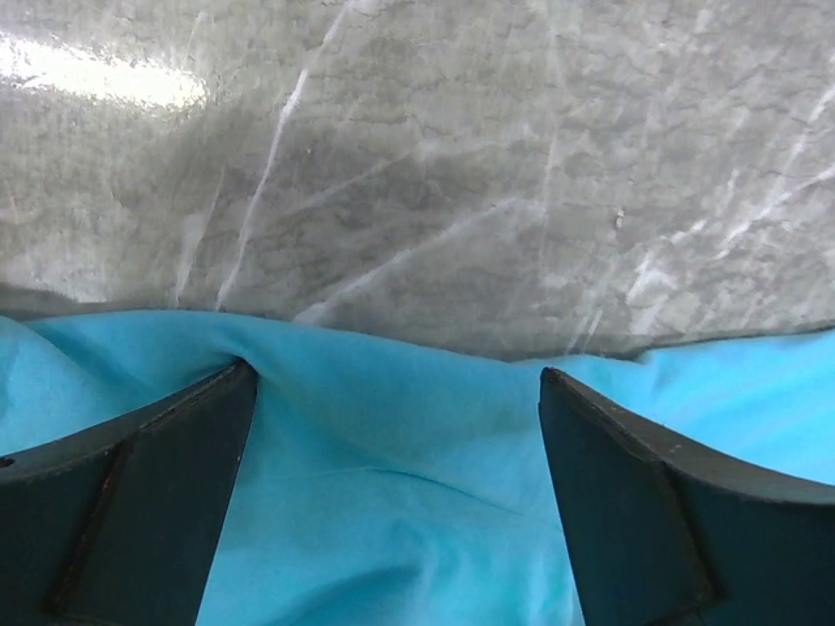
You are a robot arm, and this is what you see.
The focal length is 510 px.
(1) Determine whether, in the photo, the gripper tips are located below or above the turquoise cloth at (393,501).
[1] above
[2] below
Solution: [1]
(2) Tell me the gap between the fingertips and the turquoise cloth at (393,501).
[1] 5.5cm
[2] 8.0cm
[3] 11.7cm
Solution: [1]
